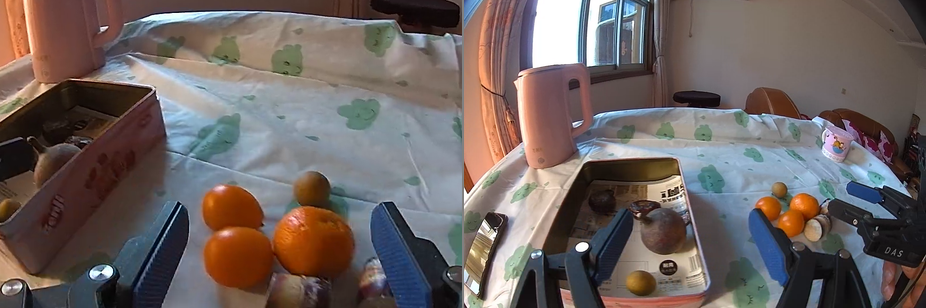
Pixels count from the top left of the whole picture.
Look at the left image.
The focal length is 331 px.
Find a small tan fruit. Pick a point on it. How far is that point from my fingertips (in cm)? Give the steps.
Where the fingertips would meet: at (280, 210), depth ~ 12.9 cm
Small tan fruit: at (312, 188), depth ~ 21.9 cm
Ahead = object depth - fingertip depth = 21.9 - 12.9 = 9.0 cm
Right of the fingertips ~ 2.2 cm
Down from the fingertips ~ 1.0 cm
Straight-line distance = sqrt(ahead**2 + right**2 + down**2) = sqrt(9.0**2 + 2.2**2 + 1.0**2) = 9.3 cm
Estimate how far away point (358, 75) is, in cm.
39.3
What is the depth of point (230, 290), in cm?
16.8
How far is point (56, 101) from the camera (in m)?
0.322
